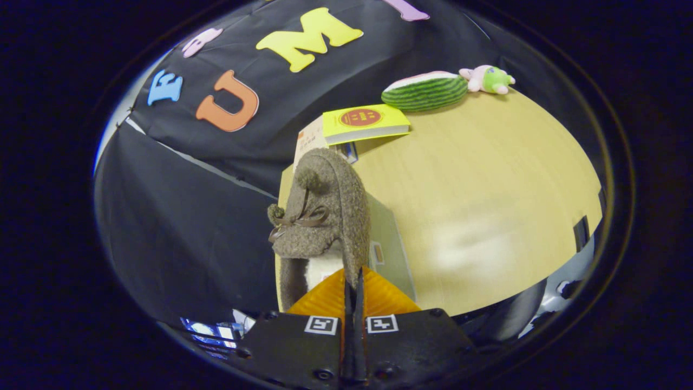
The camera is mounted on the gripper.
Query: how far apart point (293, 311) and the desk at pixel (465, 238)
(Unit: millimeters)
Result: 355
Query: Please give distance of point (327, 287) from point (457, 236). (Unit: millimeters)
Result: 319
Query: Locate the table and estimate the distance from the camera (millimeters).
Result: (488, 189), 311mm
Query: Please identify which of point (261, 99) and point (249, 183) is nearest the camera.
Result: point (261, 99)
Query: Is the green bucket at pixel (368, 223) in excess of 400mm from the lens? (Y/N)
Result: not in the image
